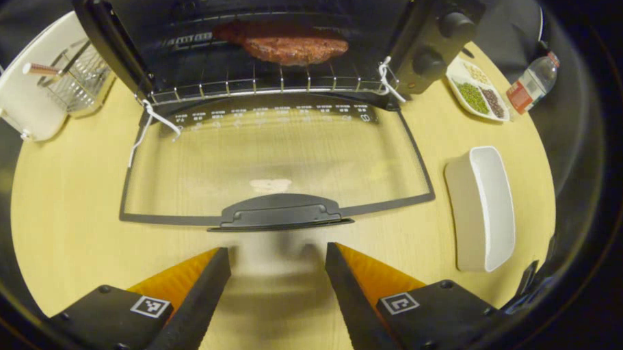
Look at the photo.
distance pixel (138, 88) and pixel (197, 122)
[cm]
~8.3 cm
which is deeper pixel (197, 122) or pixel (172, 100)
Pixel (197, 122) lies farther out.
Pixel (315, 137) is how far from the camera (cm)?
22.6 cm.
